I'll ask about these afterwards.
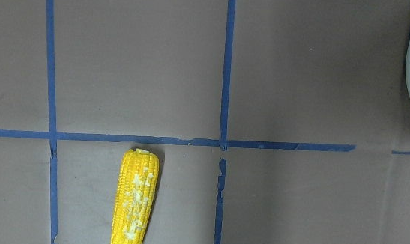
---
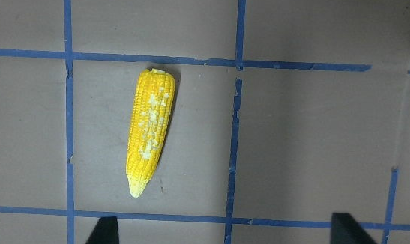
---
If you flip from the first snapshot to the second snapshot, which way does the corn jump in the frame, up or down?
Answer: up
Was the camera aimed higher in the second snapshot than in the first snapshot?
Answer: no
